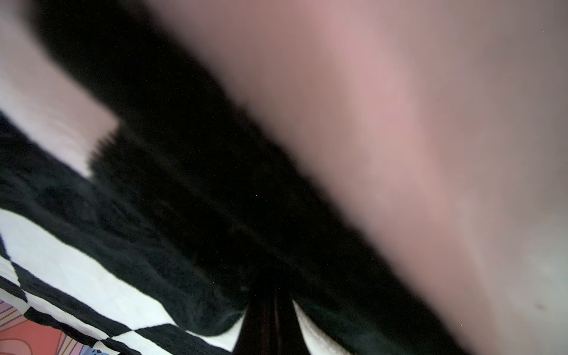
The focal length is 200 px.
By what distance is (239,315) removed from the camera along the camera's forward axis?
0.134 meters

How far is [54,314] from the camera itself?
0.389 m

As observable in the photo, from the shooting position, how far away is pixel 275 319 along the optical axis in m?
0.068

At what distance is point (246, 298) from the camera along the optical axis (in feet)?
0.394

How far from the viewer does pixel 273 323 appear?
6.7 centimetres

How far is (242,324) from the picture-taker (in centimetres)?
6.6
